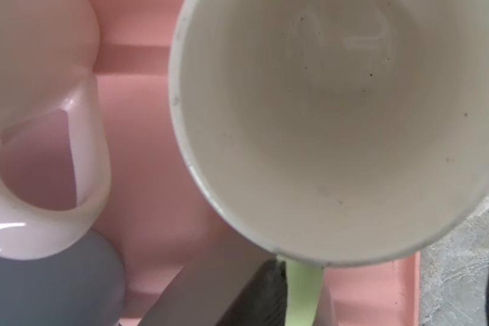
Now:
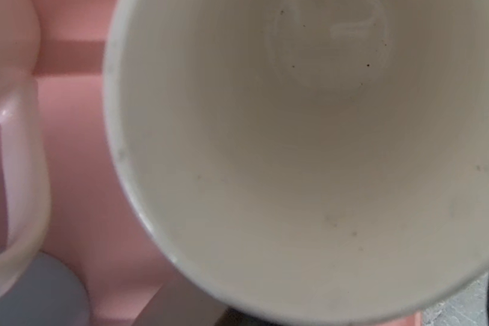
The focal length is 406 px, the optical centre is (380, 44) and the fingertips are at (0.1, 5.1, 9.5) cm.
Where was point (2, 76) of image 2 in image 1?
[71, 71]
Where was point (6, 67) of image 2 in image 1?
[74, 64]
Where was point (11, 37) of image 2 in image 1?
[78, 39]
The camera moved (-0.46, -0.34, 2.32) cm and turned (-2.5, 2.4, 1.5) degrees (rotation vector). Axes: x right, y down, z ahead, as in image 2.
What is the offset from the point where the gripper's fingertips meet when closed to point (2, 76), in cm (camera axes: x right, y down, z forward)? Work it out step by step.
Match in image 1: (71, 71)
Lens distortion: small
Without the rotation = (71, 71) rotated by (2.5, -2.4, -1.5) degrees = (45, 62)
Disparity in x = 45 - 2 = 43 px
Pixels from centre = 45 - 380 = -335 px
Depth = (focal length * move right - pixels from centre * move ahead) / disparity = (406 * (-0.46) - (-335) * 2.32) / 43 = (-186.76 - (-777.2)) / 43 = 590.44 / 43 = 13.7 cm
Right of the camera ~ -12.8 cm
Down from the camera ~ 0.9 cm
Offset = (right, down, depth) - fingertips = (-12.8, 0.9, 13.7) - (0.1, 5.1, 9.5) = (-12.9, -4.2, 4.2) cm
If I closed now, would that point be between the fingertips? no
